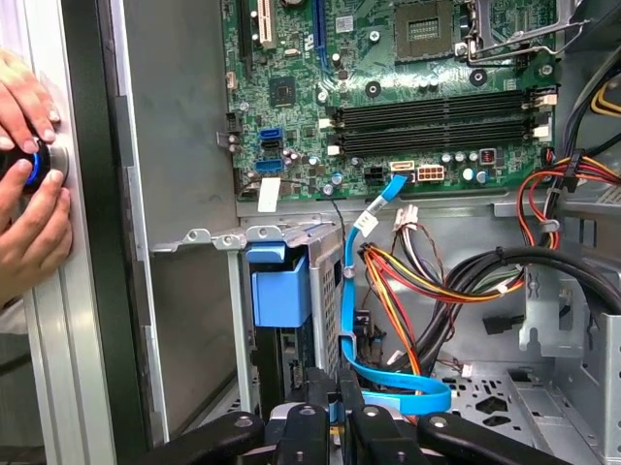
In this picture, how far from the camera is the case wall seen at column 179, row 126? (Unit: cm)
25.7 cm, roughly.
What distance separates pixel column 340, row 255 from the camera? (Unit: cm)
Estimated at 25.3 cm.
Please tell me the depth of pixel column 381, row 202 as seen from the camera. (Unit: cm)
It's 25.0 cm away.
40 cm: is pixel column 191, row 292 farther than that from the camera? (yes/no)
no
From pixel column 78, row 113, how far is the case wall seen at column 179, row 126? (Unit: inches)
Looks like 3.5 in.
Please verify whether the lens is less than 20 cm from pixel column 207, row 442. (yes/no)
yes
